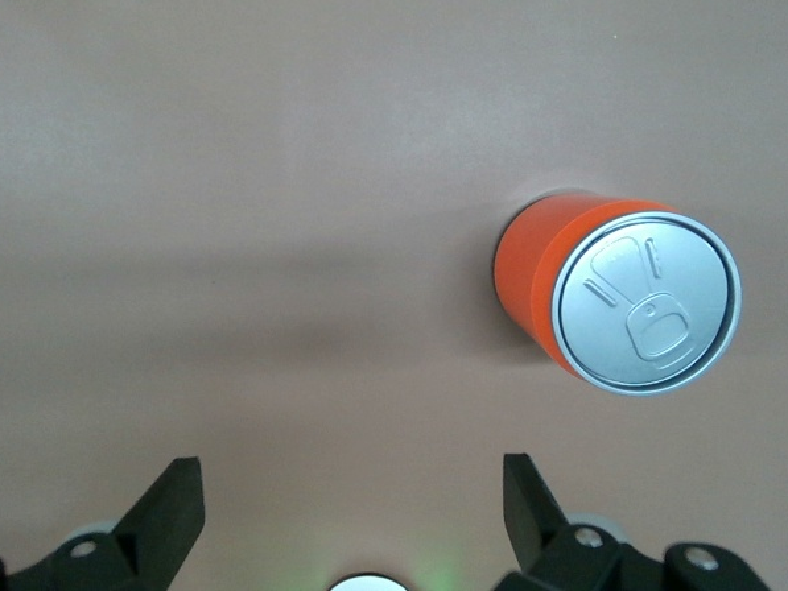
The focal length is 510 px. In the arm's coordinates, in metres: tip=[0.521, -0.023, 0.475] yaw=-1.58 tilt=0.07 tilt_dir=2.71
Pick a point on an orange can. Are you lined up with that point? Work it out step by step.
Orange can: pixel (626, 288)
Where the gripper would land: (385, 256)
Gap right in the picture ≈ 0.210 m
Gap up in the picture ≈ -0.002 m
Picture right, in the arm's axes = (cos(yaw), sin(yaw)) = (cos(-1.58), sin(-1.58)) = (-0.009, -1.000)
Picture up, in the arm's axes = (-sin(yaw), cos(yaw)) = (1.000, -0.009)
Move = gap right × picture right + gap up × picture up = 0.210 × (-0.009, -1.000) + (-0.002) × (1.000, -0.009) = (-0.004, -0.210) m
New position = tip + move = (0.521, -0.023) + (-0.004, -0.210) = (0.517, -0.233) m
Distance to move = √((-0.004)² + (-0.210)²) = 0.210 m
Lined up (within 0.02 m)? 0.210 ≥ 0.02, so no
